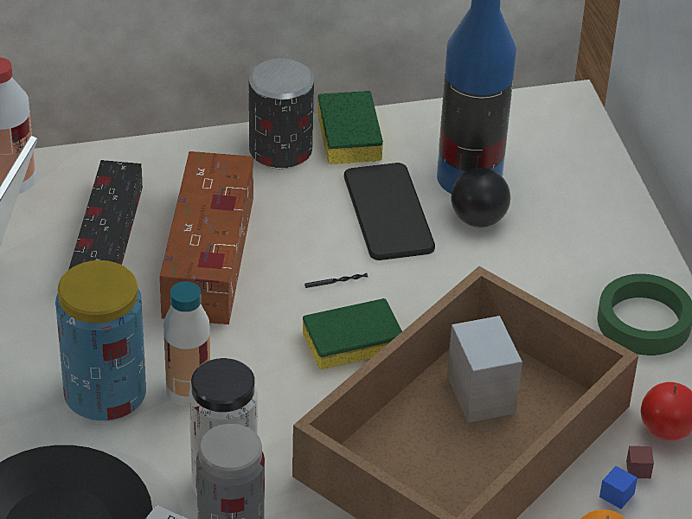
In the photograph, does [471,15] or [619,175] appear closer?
[471,15]

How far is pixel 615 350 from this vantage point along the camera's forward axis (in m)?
2.055

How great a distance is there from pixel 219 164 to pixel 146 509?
18.45 inches

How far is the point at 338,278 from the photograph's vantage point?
2.224m

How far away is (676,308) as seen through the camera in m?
2.199

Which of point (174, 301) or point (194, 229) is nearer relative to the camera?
point (174, 301)

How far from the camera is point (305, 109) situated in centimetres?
231.5

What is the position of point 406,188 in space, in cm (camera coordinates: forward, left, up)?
(233.3, -7.0, 8.2)

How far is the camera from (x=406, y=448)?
204.6 cm

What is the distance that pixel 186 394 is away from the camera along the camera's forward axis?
207.1cm

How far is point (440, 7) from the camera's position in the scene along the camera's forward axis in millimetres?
2471

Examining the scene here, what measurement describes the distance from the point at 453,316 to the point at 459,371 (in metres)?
0.075

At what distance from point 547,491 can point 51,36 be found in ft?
2.653

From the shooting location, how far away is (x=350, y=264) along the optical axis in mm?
2248

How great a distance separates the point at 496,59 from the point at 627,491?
50.6cm

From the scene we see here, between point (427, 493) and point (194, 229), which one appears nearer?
point (427, 493)

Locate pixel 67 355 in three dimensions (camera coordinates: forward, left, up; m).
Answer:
(2.014, 0.275, -0.094)
